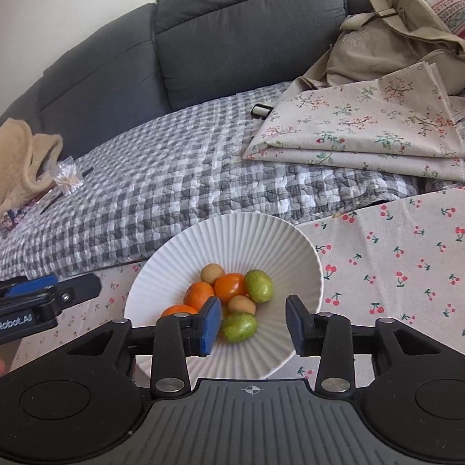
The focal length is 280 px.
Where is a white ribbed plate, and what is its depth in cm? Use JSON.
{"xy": [253, 233], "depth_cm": 32.7}
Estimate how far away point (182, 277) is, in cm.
32.8
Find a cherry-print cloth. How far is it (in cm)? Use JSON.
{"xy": [442, 276], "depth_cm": 23.4}
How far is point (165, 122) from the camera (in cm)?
71.0
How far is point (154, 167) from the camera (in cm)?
47.7
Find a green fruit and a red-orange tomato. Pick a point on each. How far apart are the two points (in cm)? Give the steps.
Green fruit: at (239, 326), depth: about 24.4 cm
Red-orange tomato: at (230, 286), depth: about 28.6 cm
Offset across the image: about 3.2 cm
Depth offset = 28.6 - 24.4 = 4.2 cm
Straight-line distance = sqrt(offset across the image^2 + depth offset^2) = sqrt(3.2^2 + 4.2^2) = 5.3 cm
